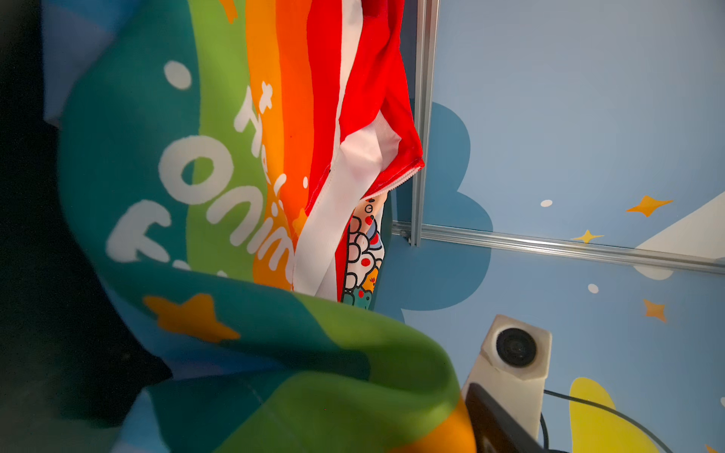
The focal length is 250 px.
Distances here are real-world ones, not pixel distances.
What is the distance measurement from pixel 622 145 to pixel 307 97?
0.615 m

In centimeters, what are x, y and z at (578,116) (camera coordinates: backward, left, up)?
(-45.5, -39.8, 22.1)

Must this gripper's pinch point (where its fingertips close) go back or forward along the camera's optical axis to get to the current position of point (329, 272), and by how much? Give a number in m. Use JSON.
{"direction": "forward", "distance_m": 0.144}

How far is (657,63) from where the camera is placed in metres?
0.369

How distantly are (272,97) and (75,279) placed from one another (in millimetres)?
113

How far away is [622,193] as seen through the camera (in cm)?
54.7

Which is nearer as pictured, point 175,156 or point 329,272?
point 175,156

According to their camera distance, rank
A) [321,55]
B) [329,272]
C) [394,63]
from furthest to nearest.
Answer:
[394,63], [329,272], [321,55]

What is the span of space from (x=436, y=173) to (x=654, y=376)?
660 millimetres

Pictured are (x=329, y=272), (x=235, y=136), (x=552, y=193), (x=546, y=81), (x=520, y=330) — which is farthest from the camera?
(x=552, y=193)

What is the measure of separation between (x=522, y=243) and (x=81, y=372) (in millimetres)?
880

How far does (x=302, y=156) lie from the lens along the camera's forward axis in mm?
173

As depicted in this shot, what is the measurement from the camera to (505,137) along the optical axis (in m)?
0.524

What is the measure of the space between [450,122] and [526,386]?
507mm

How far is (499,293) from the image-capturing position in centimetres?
71.6

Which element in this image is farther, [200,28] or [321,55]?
[321,55]

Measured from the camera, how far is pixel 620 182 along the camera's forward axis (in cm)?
53.0

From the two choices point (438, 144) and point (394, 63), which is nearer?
point (394, 63)

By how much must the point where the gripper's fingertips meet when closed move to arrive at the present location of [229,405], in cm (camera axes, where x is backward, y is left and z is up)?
(2.5, 3.4, 1.1)

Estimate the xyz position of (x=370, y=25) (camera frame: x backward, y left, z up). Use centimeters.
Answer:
(-21.6, -1.1, 17.8)

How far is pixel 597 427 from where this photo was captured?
558mm

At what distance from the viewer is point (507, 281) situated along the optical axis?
72.7 cm

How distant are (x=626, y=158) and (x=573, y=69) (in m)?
0.220

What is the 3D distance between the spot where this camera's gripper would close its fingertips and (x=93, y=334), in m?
0.107

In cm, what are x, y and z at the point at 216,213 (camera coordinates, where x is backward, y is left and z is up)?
(-9.8, 5.4, 1.2)

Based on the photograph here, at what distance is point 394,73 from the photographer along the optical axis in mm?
293

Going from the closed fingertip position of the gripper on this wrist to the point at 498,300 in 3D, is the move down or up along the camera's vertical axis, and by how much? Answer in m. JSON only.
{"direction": "down", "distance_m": 0.088}
